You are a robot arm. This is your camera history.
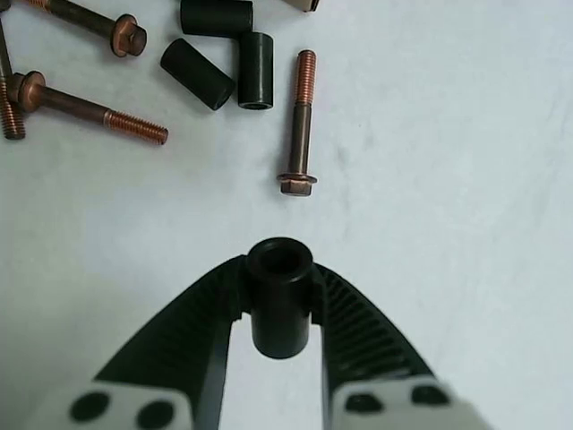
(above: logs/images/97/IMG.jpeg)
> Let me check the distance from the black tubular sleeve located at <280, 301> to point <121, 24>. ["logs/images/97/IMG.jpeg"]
Approximately 154 mm
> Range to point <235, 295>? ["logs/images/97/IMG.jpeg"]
Approximately 117 mm
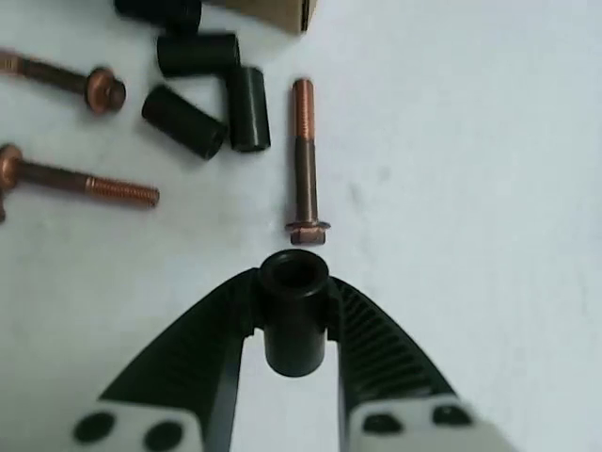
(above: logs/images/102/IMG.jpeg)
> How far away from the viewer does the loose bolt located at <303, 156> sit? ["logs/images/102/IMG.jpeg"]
Approximately 191 mm
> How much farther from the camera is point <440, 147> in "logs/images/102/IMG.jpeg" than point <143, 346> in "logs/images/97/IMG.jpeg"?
110 mm
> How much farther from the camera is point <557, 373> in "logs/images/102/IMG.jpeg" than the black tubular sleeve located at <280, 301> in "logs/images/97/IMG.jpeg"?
78 mm
